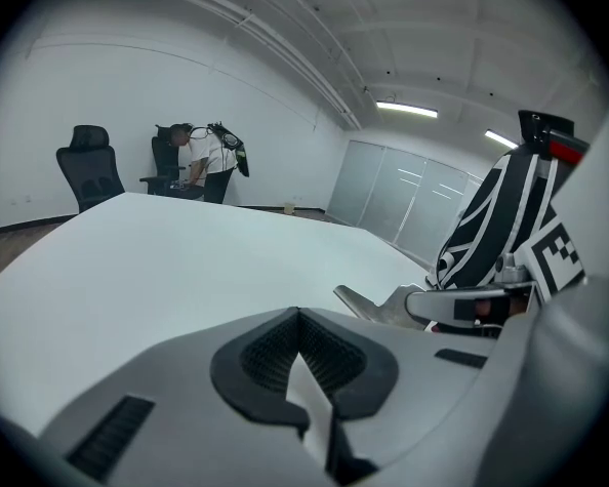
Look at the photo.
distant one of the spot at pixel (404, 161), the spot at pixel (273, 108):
spot at pixel (404, 161)
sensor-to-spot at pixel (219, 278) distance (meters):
0.2
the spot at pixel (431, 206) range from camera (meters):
3.0
